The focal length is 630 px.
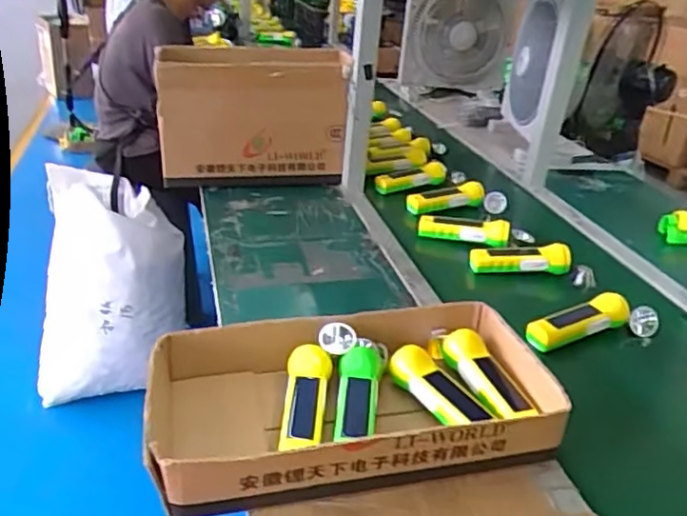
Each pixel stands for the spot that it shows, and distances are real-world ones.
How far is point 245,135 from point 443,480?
812 mm

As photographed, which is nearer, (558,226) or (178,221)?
(558,226)

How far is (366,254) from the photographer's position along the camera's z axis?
1.071 meters

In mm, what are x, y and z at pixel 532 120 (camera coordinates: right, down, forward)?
(492, -358, 1628)

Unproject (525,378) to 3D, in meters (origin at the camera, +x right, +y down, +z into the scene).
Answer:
(0.206, 0.136, 0.706)

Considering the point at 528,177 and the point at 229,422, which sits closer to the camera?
the point at 229,422

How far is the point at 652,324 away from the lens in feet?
3.009

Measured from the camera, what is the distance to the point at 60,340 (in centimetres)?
165.5

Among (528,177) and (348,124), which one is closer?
(348,124)

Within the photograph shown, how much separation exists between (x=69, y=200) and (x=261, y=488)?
135.7cm

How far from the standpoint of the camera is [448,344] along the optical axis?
2.528 ft

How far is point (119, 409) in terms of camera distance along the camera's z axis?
1643 mm

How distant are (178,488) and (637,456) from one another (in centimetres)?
65.4

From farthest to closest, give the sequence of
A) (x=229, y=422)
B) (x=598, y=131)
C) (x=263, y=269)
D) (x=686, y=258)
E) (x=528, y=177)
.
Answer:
(x=598, y=131) → (x=528, y=177) → (x=686, y=258) → (x=263, y=269) → (x=229, y=422)

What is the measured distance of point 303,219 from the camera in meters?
1.195

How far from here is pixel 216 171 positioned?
4.090ft

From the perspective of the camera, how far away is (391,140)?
1569mm

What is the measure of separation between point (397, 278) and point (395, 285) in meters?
0.020

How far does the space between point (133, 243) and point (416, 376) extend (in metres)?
1.108

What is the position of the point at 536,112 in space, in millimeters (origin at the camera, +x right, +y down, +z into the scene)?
(499, -376, 1619)

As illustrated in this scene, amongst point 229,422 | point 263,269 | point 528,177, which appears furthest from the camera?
point 528,177

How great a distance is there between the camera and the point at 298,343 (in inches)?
29.83

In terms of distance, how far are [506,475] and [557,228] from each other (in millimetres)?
716
